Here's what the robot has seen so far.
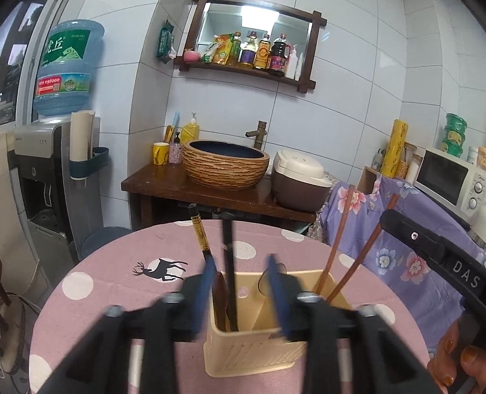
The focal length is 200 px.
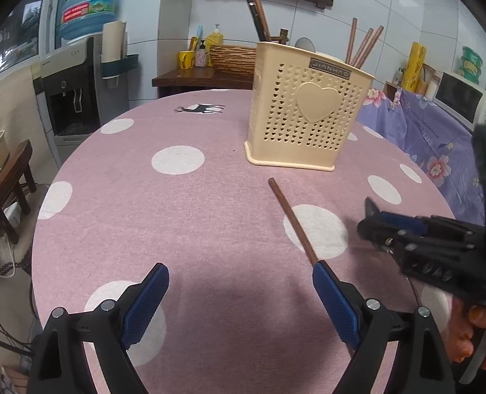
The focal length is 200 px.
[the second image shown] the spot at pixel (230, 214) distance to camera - 194 mm
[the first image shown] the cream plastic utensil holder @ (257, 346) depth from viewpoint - 146 mm
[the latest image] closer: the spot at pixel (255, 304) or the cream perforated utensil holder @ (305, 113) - The spot at pixel (255, 304)
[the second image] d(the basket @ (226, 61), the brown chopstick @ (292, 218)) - 768 mm
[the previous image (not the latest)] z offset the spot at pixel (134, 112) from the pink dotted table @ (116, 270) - 363 mm
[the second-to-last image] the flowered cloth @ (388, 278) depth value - 699 mm
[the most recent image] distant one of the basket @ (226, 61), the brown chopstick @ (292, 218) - The basket
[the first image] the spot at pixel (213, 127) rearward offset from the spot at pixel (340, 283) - 881 mm
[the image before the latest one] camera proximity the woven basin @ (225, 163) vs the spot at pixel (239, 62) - The woven basin @ (225, 163)
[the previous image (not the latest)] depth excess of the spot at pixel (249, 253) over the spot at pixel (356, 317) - 400 mm
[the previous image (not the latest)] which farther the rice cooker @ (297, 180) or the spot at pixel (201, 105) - The spot at pixel (201, 105)
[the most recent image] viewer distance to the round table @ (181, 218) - 183 mm
